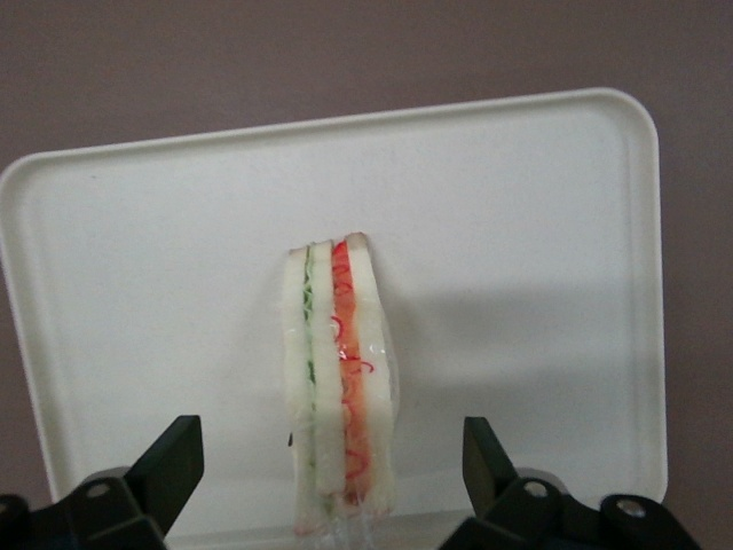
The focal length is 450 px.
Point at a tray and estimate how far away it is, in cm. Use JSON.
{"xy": [527, 264], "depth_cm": 26.4}
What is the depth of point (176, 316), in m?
0.27
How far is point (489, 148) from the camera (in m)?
0.26
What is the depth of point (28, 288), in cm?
26.6
